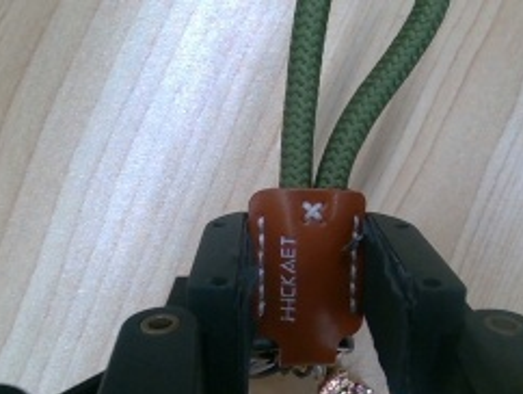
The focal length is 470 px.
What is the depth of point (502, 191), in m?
0.15
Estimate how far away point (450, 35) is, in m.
0.15
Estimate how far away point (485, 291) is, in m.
0.15
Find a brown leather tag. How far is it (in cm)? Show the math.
Location: (303, 221)
Opposite edges: (306, 189), (306, 364)
Apparent size = 364 - 189 = 175 px
True size ≈ 3.4 cm
Depth = focal length × true size / apparent size = 470 × 3.4 / 175 = 9.1 cm
